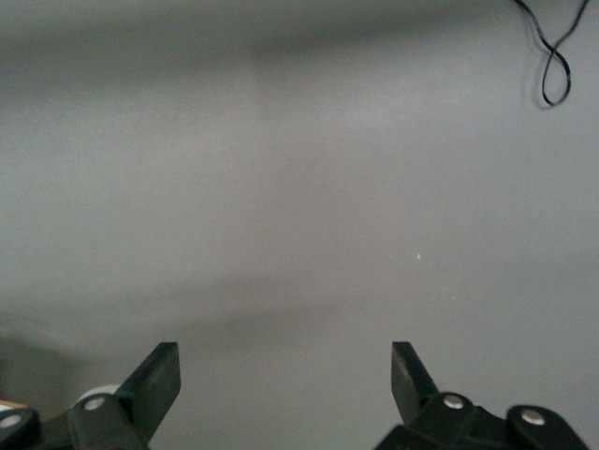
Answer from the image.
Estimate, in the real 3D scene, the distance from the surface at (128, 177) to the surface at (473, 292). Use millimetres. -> 554 millimeters
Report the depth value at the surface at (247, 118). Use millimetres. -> 522 millimeters
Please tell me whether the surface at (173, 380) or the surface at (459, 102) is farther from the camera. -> the surface at (459, 102)
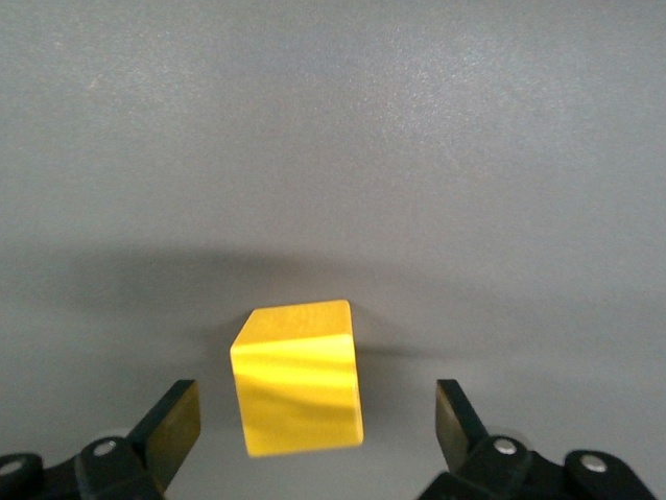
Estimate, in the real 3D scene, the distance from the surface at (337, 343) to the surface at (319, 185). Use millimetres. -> 82 millimeters
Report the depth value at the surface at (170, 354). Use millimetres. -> 210 millimeters
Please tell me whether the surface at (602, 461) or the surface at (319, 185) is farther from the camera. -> the surface at (319, 185)
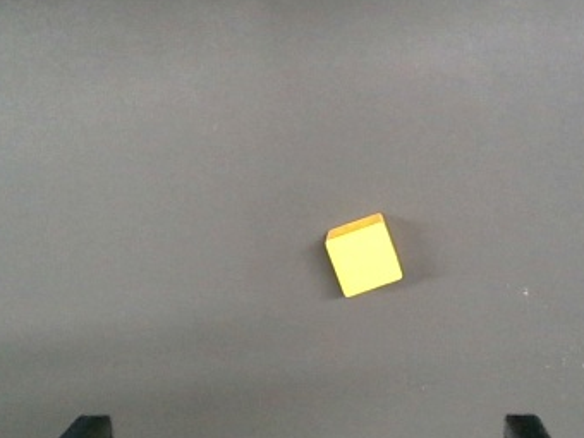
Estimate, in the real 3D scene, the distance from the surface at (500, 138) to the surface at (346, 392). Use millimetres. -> 268 millimeters
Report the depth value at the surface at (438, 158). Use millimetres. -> 571 millimeters
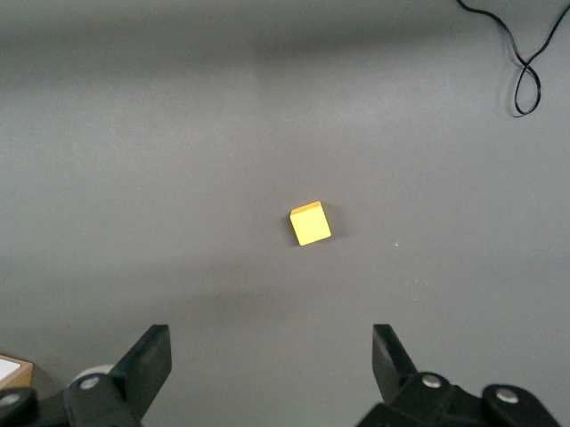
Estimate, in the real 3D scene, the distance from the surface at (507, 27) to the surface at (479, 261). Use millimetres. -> 365 millimeters
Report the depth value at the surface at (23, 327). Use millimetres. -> 636 millimeters
